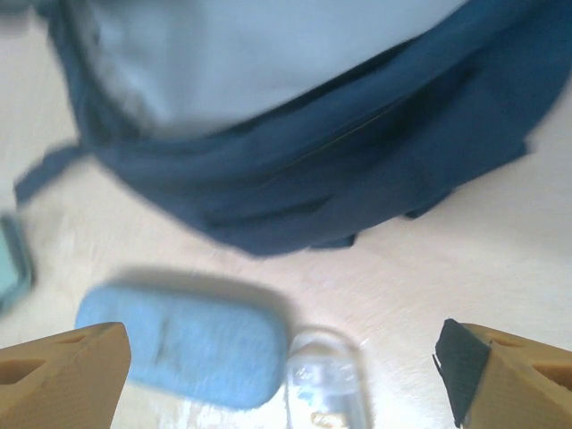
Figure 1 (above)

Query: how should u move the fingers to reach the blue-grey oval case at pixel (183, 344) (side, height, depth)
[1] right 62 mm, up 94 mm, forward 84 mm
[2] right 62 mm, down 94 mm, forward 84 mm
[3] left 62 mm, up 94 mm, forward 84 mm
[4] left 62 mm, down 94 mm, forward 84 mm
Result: 4
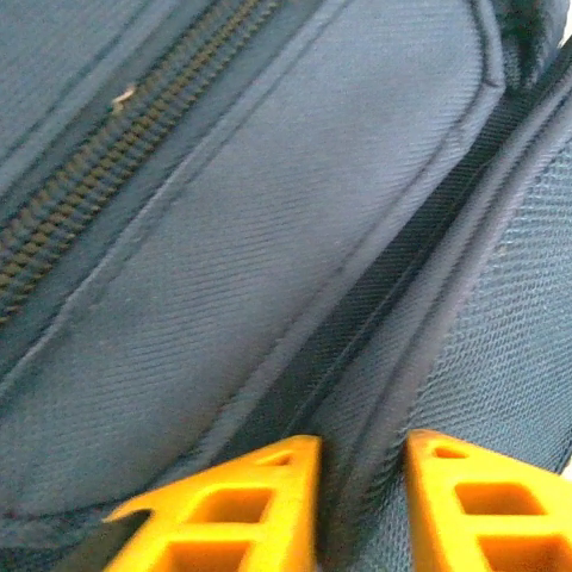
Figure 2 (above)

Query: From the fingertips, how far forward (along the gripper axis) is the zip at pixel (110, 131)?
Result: 9 mm.
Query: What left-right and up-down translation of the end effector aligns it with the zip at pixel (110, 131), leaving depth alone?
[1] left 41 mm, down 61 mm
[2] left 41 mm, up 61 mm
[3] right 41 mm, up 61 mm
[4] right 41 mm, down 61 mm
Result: 2
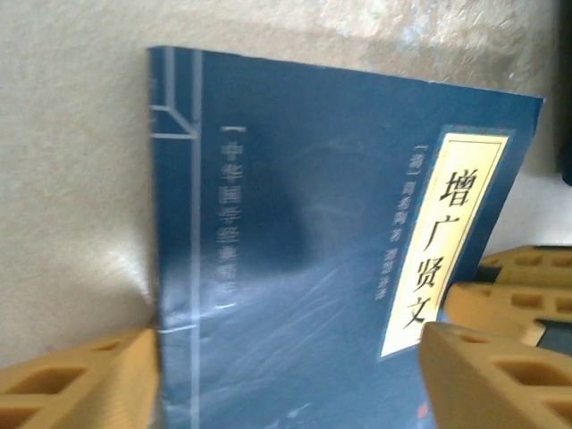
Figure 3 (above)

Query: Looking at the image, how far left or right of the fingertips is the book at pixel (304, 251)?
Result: Right 5 mm.
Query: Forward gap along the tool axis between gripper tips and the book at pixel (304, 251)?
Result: 15 mm.
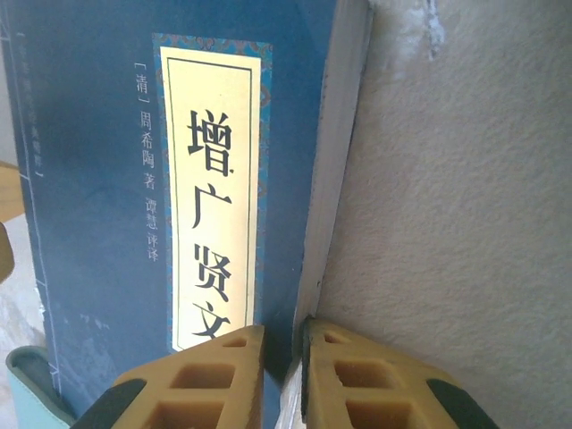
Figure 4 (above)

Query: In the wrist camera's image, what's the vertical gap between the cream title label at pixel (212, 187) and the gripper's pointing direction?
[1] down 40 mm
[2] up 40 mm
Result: 2
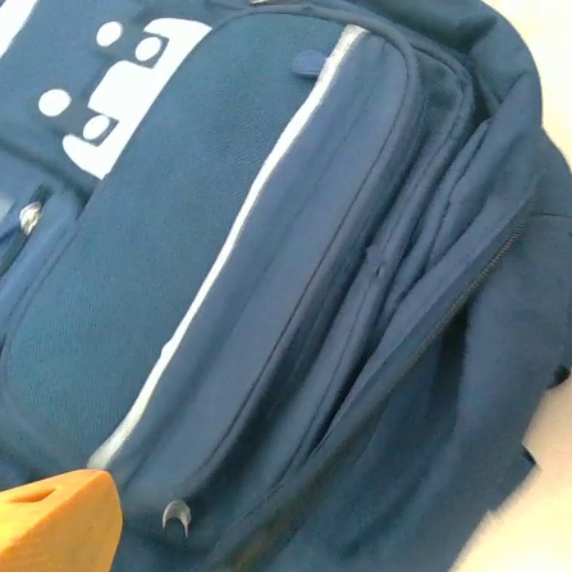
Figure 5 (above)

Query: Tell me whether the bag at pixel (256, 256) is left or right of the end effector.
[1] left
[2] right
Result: 1
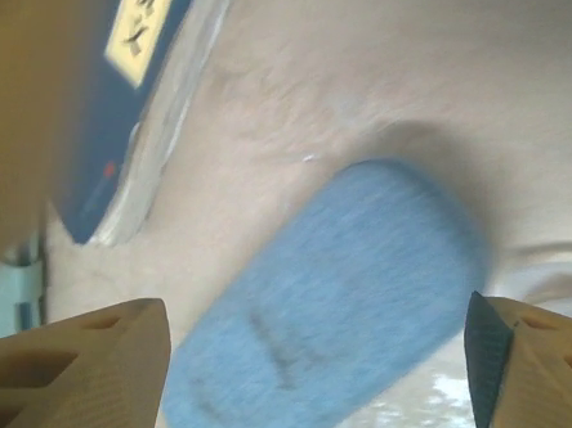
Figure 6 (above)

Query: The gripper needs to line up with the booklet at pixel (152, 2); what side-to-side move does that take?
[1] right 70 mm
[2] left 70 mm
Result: 2
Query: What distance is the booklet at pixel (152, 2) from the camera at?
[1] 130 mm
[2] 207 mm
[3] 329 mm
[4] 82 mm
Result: 2
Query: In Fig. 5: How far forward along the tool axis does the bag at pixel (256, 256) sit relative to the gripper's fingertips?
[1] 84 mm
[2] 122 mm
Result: 2
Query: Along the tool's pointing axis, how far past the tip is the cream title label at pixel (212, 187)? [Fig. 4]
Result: 9 mm.
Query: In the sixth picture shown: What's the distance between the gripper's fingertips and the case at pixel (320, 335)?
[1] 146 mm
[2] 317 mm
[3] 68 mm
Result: 3
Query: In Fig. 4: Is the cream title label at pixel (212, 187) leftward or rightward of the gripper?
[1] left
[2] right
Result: 1
